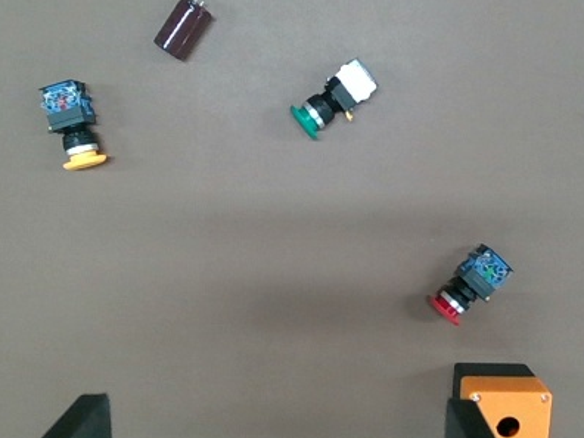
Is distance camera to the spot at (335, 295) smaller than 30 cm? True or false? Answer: false
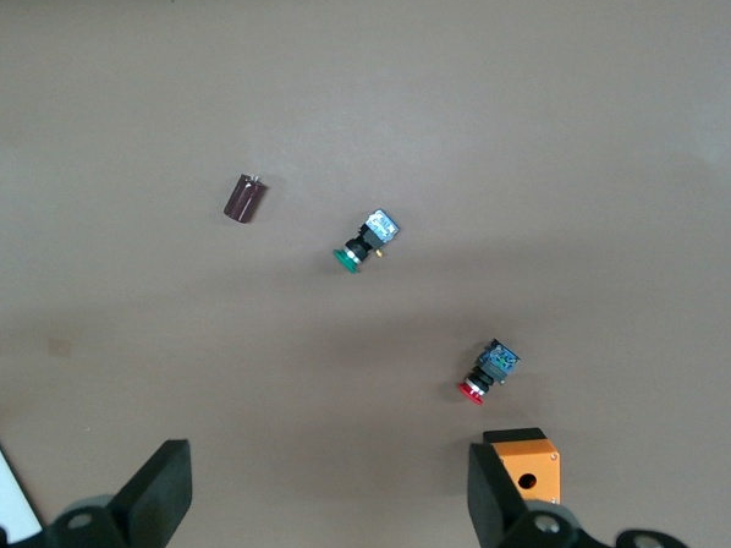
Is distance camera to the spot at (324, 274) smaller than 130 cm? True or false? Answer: true
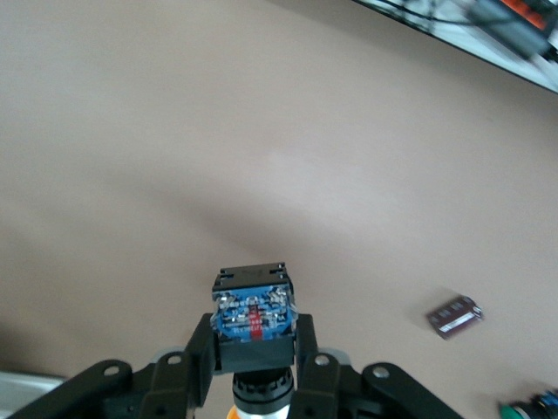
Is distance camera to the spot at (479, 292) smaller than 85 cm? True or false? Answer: true
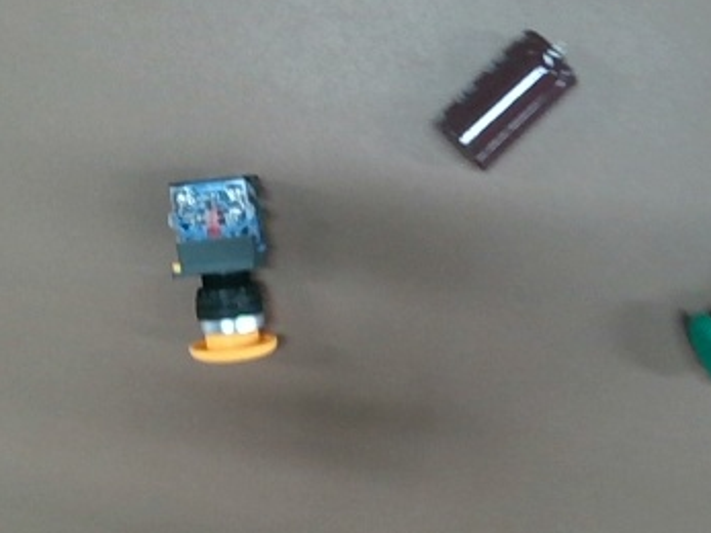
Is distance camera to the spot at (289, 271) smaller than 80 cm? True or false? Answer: true
